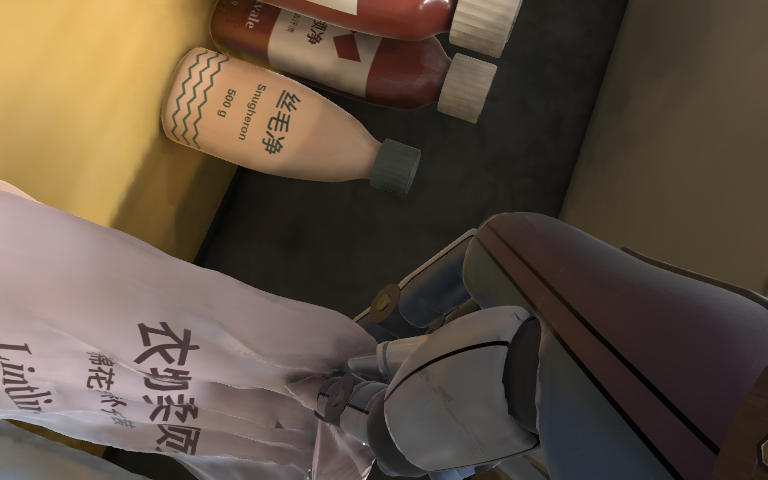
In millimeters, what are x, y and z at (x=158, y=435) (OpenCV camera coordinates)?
(-91, 79, 192)

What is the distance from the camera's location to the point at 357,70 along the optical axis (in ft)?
1.213

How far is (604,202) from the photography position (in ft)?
1.240

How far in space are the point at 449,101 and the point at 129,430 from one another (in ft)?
0.985

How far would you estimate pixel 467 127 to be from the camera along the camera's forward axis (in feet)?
1.806

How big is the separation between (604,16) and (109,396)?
0.631 metres

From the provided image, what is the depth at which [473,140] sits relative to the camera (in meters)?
0.547

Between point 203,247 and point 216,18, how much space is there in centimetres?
24.0

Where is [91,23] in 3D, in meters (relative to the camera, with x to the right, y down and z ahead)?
(-0.173, -0.128, 0.282)

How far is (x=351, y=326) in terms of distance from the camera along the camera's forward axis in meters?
0.133

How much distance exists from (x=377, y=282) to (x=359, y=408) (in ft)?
1.323

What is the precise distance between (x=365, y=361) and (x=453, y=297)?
3.1 centimetres

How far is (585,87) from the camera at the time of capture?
1.823ft

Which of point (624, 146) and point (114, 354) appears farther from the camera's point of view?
point (624, 146)

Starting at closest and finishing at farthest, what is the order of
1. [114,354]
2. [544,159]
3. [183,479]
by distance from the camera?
[114,354] → [183,479] → [544,159]

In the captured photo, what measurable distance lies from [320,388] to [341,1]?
23.8cm

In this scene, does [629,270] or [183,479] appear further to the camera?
[183,479]

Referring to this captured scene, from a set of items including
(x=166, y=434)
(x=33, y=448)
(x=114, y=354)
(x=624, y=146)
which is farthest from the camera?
(x=624, y=146)

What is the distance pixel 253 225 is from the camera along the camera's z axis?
0.535 metres

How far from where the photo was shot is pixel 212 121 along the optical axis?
1.180 ft

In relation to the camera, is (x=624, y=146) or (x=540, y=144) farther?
(x=540, y=144)

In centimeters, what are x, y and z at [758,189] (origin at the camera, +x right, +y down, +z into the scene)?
(14.9, -2.0, 19.1)

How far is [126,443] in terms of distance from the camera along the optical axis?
0.650 ft
